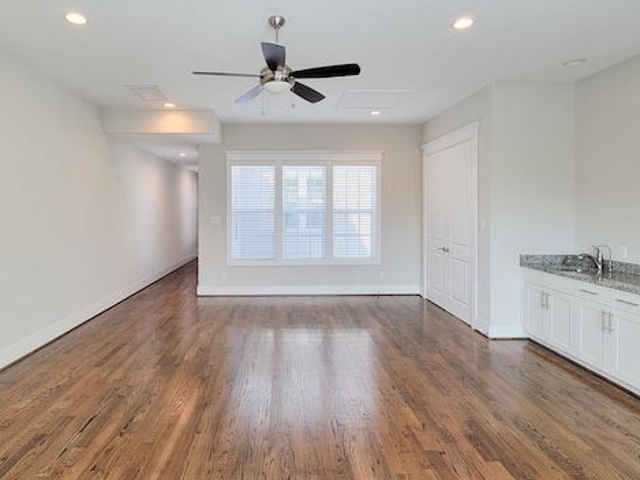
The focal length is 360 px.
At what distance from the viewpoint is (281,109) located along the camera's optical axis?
5.07 metres

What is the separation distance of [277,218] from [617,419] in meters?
4.69

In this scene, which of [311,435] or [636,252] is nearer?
[311,435]

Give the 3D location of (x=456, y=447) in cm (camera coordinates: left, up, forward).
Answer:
(-81, -124, 229)

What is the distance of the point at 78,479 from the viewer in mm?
1935

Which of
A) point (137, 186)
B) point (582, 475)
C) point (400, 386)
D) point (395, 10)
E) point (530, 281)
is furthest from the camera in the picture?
point (137, 186)

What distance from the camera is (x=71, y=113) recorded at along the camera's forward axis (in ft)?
13.6

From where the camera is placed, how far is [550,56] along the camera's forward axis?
3387 mm

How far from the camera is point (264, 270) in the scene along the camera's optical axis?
20.2 feet

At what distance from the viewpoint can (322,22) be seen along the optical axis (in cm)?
268

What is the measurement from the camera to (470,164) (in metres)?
4.61

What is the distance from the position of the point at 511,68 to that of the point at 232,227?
4399mm

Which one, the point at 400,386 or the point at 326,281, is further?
the point at 326,281

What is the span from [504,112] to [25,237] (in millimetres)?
5180

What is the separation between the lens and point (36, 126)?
3550mm

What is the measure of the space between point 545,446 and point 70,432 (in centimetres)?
297

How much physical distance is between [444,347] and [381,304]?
5.72 ft

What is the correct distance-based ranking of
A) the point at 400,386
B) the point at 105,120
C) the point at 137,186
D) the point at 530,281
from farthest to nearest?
1. the point at 137,186
2. the point at 105,120
3. the point at 530,281
4. the point at 400,386

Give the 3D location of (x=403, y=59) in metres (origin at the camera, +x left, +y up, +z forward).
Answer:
(-0.78, 1.71, 3.40)

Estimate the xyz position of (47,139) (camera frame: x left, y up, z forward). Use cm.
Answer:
(293, 108, 372)

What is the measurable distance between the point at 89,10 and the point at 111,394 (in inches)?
113

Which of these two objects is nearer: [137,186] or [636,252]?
[636,252]

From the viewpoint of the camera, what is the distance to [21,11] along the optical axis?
246 cm
